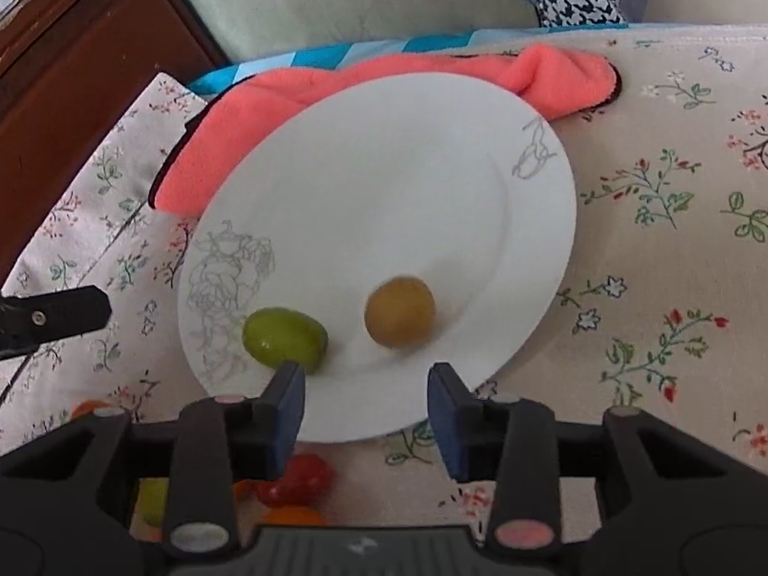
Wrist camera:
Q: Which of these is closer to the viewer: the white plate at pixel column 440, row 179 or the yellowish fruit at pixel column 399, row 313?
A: yellowish fruit
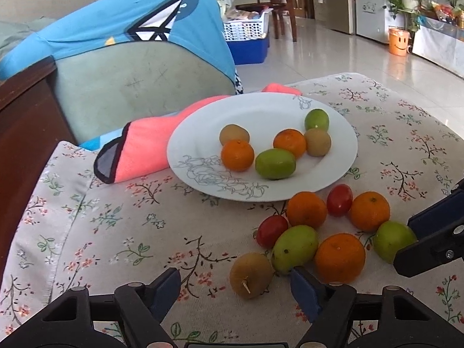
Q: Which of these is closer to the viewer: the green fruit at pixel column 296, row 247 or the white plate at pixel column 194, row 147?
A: green fruit
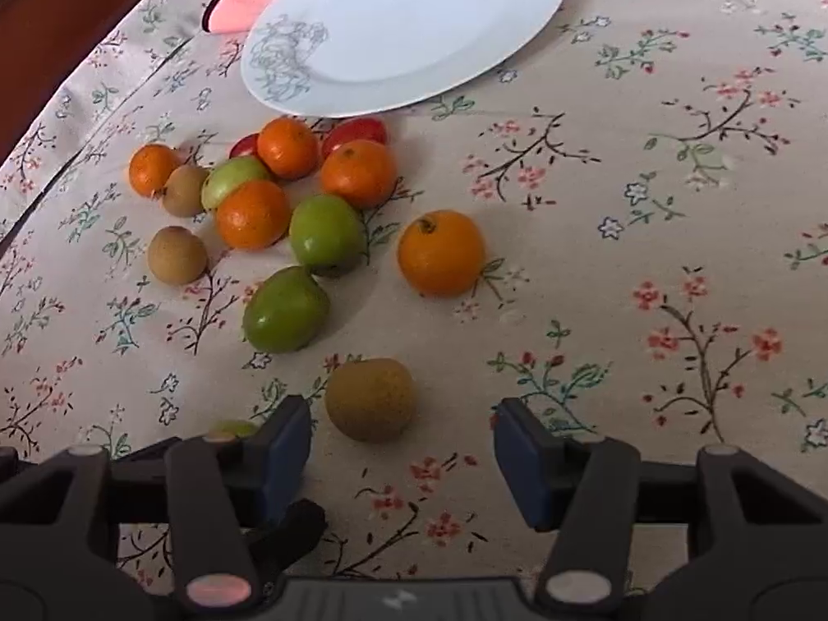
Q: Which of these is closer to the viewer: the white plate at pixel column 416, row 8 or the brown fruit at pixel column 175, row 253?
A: brown fruit
